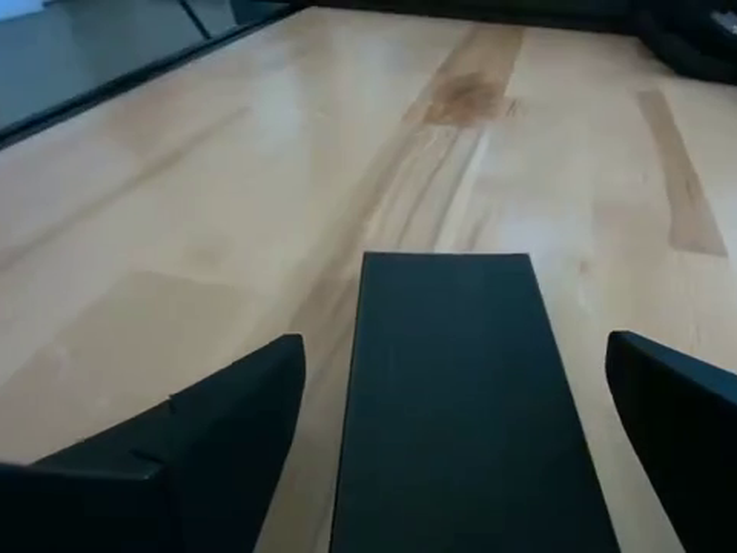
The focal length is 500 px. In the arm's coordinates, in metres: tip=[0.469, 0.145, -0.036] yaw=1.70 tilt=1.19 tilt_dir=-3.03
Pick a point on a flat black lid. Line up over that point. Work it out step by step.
Flat black lid: at (452, 401)
Going straight down, the gripper lands at: (476, 361)
Error right in the picture ≈ -0.007 m
Error up in the picture ≈ -0.011 m
Picture right, in the arm's axes = (cos(yaw), sin(yaw)) = (cos(1.70), sin(1.70)) = (-0.129, 0.992)
Picture up, in the arm's axes = (-sin(yaw), cos(yaw)) = (-0.992, -0.129)
Move = error right · picture right + error up · picture up = -0.007 · (-0.129, 0.992) + (-0.011) · (-0.992, -0.129) = (0.012, -0.006) m
Target = tip + move = (0.469, 0.145) + (0.012, -0.006) = (0.481, 0.139) m
Length of the move = √(0.012² + (-0.006)²) = 0.013 m
Lined up already (within 0.02 m)? 0.013 < 0.02, so yes
